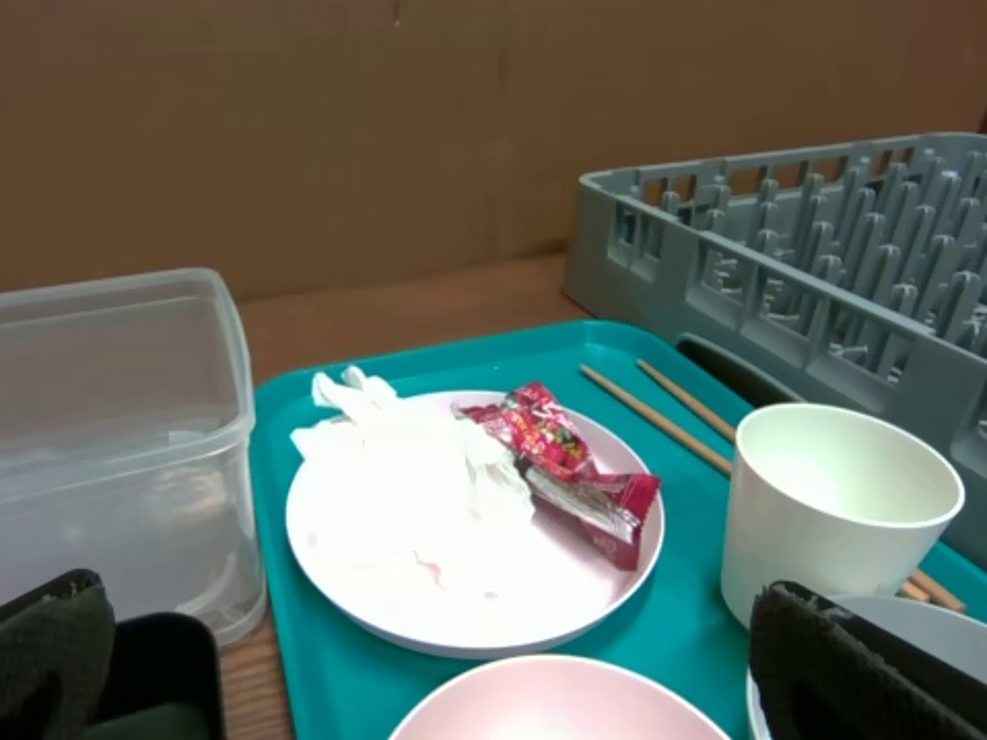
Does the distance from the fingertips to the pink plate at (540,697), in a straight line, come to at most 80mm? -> Nope
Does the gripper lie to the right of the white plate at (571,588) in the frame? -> Nope
